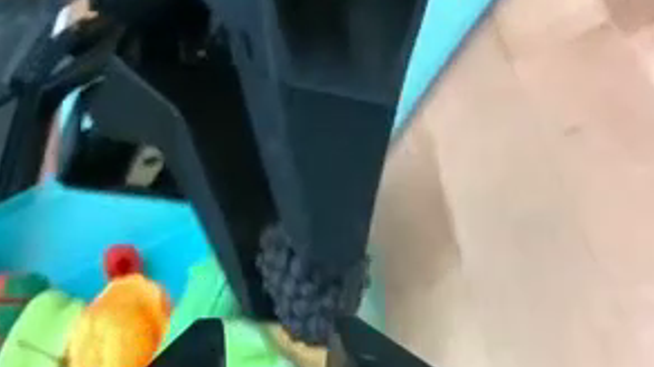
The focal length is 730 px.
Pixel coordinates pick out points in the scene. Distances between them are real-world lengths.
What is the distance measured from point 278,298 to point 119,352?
0.692 feet

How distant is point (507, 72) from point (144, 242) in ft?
0.700

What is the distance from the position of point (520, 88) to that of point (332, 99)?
24.3 cm

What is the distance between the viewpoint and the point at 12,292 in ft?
1.249

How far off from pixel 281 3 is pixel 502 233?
202 mm

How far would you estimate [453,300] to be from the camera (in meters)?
0.304

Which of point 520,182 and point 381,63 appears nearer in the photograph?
point 381,63

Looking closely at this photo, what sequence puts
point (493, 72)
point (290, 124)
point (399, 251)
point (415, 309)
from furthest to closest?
point (493, 72) → point (399, 251) → point (415, 309) → point (290, 124)

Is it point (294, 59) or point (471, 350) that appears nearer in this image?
point (294, 59)

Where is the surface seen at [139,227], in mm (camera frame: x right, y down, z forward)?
(-107, 25, 404)

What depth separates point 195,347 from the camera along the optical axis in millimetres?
90

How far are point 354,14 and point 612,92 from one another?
0.221m

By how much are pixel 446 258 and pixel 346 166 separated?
0.192 m

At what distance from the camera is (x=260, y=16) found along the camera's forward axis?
0.444 ft

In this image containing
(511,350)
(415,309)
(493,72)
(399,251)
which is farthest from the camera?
(493,72)

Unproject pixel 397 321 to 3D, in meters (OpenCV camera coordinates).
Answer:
(0.028, 0.058, 0.309)

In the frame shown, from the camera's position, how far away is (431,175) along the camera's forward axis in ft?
1.151

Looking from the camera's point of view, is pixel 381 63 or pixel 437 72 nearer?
pixel 381 63

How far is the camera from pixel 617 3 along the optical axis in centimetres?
36.4

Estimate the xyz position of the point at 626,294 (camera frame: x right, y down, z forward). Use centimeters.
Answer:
(10.4, 4.0, 27.4)

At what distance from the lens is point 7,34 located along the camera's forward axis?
316.2cm

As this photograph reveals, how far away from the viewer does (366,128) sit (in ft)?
0.449

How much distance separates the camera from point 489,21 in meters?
0.399
